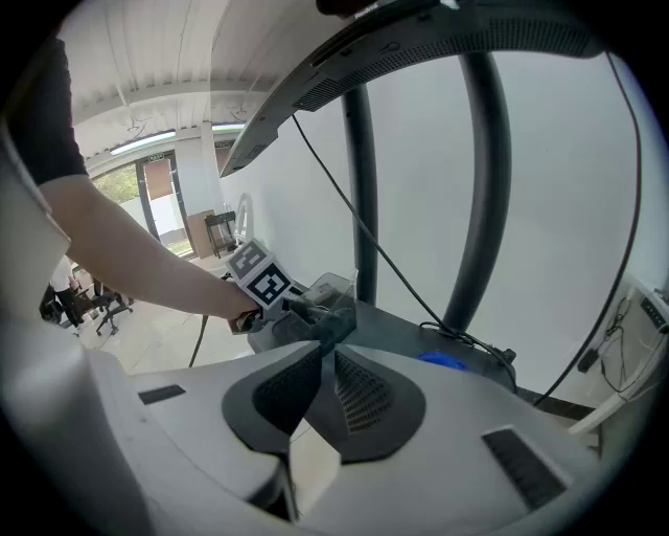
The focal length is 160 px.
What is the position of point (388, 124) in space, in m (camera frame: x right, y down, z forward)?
(0.223, -0.571, 0.492)

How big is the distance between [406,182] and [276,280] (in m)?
0.591

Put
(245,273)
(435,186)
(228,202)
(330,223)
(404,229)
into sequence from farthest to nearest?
(228,202) → (330,223) → (404,229) → (435,186) → (245,273)

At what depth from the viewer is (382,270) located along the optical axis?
0.779 metres

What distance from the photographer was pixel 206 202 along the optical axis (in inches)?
99.25

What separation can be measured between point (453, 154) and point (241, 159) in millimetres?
651

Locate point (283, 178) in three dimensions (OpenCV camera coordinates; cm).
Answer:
(-36.5, -64.5, 105.8)

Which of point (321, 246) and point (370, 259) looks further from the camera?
point (321, 246)

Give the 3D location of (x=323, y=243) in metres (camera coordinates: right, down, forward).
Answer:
(-0.061, -0.143, 1.010)

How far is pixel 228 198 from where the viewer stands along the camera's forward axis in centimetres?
211.9

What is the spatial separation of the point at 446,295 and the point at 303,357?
70.1cm

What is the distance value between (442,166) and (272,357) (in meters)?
0.663

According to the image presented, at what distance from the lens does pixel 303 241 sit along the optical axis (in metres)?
1.151

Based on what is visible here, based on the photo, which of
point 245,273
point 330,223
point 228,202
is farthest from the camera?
point 228,202

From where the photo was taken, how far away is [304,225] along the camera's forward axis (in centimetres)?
108.1

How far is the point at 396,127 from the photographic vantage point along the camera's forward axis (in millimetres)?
477

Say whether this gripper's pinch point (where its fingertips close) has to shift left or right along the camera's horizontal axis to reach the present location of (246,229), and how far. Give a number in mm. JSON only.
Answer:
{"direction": "left", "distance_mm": 768}

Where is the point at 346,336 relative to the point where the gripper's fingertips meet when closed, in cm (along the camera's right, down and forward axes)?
(3.2, 8.1, 17.6)

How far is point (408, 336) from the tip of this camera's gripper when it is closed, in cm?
22.8

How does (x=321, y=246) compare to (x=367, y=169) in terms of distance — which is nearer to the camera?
(x=367, y=169)

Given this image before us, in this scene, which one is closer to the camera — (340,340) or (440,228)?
(340,340)

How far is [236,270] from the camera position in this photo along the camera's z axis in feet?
0.770

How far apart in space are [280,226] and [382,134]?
3.407 feet

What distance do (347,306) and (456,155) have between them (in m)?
0.585

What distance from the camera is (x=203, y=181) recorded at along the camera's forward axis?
2.346 meters

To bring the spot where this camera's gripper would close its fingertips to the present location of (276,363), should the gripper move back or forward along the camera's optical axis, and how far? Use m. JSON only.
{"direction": "back", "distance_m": 0.035}

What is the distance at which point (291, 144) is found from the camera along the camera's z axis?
0.891m
